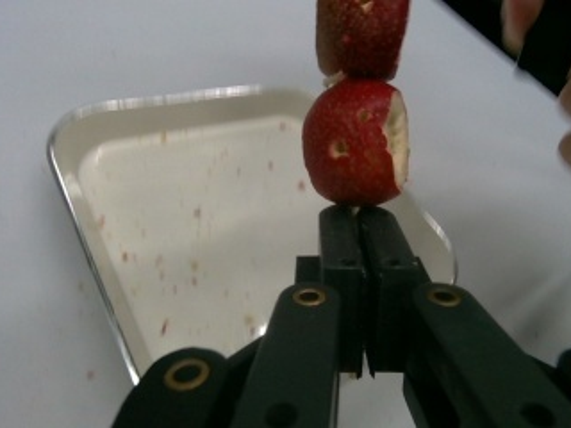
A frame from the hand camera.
From the camera's view, relative to the tray at (195, 202), the fruit at (355, 141) is on the right.
Against the tray at (195, 202), in depth from the camera, the fruit at (355, 141) is closer.
